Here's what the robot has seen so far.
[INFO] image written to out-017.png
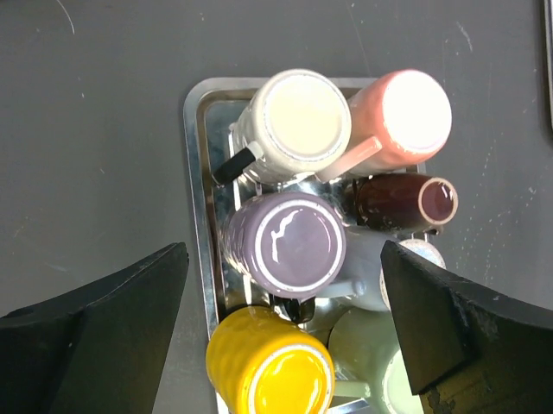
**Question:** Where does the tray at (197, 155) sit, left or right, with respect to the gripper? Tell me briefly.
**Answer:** From what I can see, left.

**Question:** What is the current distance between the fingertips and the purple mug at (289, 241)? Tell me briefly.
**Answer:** Approximately 105 millimetres.

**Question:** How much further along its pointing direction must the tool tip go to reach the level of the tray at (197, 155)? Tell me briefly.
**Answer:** Close to 158 millimetres.

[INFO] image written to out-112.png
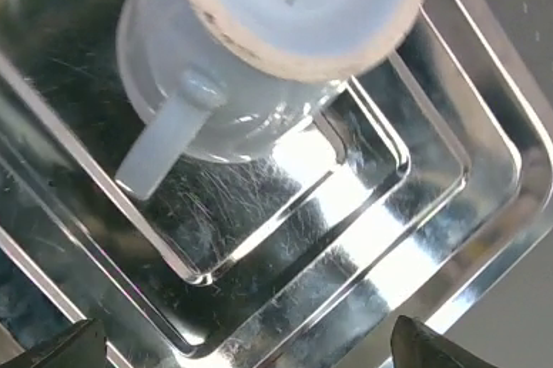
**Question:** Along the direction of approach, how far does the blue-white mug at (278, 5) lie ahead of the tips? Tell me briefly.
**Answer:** Close to 56 millimetres.

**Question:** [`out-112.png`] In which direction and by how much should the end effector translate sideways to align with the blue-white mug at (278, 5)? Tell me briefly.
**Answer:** Maybe 8 millimetres to the right.

